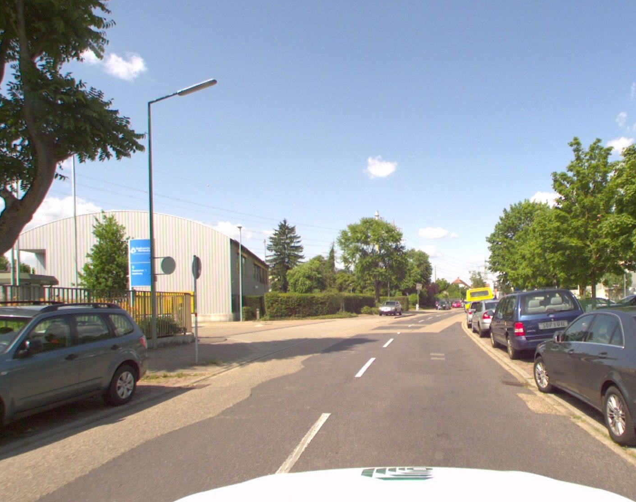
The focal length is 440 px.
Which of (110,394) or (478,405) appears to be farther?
(110,394)

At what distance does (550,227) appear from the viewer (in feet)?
65.6

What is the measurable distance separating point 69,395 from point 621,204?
48.3 feet

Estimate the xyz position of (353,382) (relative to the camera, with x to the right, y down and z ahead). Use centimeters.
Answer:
(65, 235, 774)

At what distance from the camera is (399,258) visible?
52.9m

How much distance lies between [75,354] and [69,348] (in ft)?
0.37

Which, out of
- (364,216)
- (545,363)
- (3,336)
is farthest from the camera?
(364,216)

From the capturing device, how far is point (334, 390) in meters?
7.12

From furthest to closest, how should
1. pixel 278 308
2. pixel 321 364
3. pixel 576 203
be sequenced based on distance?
1. pixel 278 308
2. pixel 576 203
3. pixel 321 364

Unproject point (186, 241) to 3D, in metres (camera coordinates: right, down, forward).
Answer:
(-10.87, -0.63, 40.49)

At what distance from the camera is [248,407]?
640cm

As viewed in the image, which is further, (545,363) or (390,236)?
(390,236)

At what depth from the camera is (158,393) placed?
331 inches

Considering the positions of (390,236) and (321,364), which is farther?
(390,236)

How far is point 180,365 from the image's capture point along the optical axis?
11331mm

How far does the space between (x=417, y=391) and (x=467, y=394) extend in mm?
811

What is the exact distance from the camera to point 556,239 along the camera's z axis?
20737mm

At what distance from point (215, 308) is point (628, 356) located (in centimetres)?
3793

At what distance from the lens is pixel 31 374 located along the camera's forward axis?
6.14 meters

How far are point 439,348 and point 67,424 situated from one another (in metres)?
9.66

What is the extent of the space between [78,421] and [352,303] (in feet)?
135

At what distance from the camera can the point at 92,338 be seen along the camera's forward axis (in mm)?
7516

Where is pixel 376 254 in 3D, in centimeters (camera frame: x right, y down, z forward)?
(737, 46, 5357)
